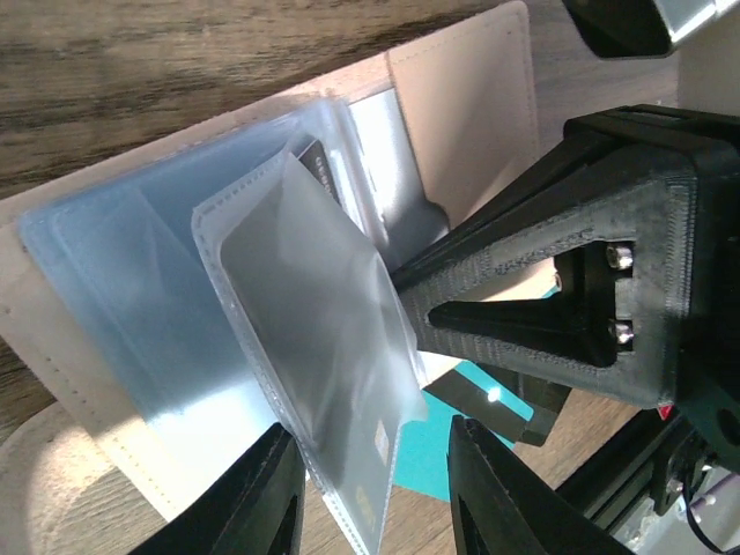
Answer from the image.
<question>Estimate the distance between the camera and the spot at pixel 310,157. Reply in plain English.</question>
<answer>11.3 centimeters, roughly.</answer>
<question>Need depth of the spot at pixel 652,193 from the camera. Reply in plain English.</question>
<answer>Around 9.2 centimeters.</answer>
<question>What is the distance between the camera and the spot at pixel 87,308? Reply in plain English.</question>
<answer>9.5 centimeters from the camera.</answer>
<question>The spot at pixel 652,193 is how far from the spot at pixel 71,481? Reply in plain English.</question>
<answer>Close to 14.1 centimeters.</answer>
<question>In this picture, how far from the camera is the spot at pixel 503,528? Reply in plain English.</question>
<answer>Around 6.0 centimeters.</answer>
